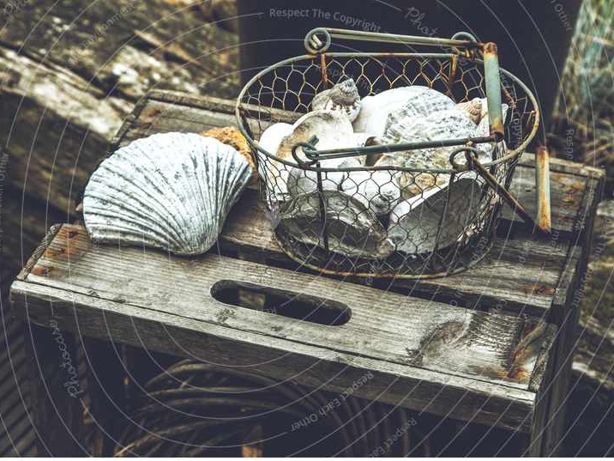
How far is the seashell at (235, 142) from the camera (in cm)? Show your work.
Edges: (203, 132), (256, 168)
Physical size ≈ 4.7 cm
Size in pixels = √((256 - 203)² + (168 - 132)²) = 64 px
Focal length ≈ 2260 px
Depth = focal length · physical size / size in pixels = 2260 · 4.7 / 64 = 166.0 cm
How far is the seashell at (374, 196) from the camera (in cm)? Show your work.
Edges: (350, 172), (396, 205)
Physical size ≈ 3.9 cm
Size in pixels = √((396 - 350)² + (205 - 172)²) = 57 px
Depth = focal length · physical size / size in pixels = 2260 · 3.9 / 57 = 154.6 cm
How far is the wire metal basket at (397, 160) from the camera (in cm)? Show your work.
Edges: (251, 152), (547, 152)
Physical size ≈ 20.3 cm
Size in pixels = 547 - 251 = 296 px
Depth = focal length · physical size / size in pixels = 2260 · 20.3 / 296 = 155.0 cm
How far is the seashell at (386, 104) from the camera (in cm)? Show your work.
Edges: (354, 131), (435, 90)
Physical size ≈ 6.4 cm
Size in pixels = √((435 - 354)² + (131 - 90)²) = 91 px
Depth = focal length · physical size / size in pixels = 2260 · 6.4 / 91 = 158.9 cm
